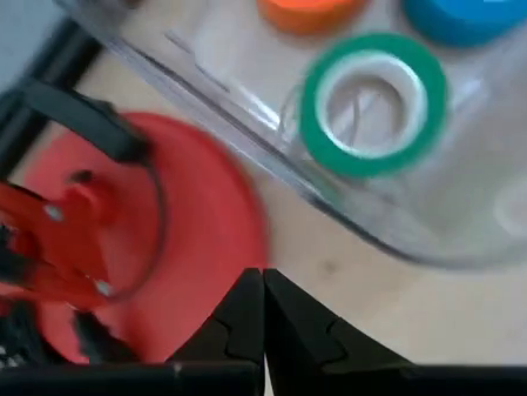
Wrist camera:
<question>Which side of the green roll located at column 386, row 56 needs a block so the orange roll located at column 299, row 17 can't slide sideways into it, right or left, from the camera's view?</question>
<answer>Left.</answer>
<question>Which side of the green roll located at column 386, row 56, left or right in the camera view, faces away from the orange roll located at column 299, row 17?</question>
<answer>Right.</answer>
